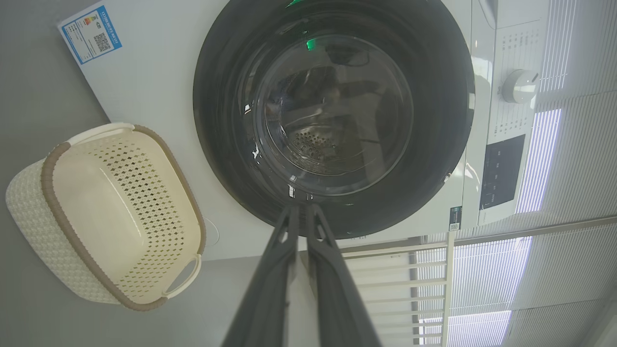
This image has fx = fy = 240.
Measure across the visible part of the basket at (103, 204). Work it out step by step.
True size ≈ 28.2 cm
Opposite edges: (65, 143), (165, 301)
Size in pixels = √((165 - 65)² + (301 - 143)²) = 187 px
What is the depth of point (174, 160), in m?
0.47
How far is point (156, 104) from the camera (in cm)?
43.9
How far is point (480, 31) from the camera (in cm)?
34.3
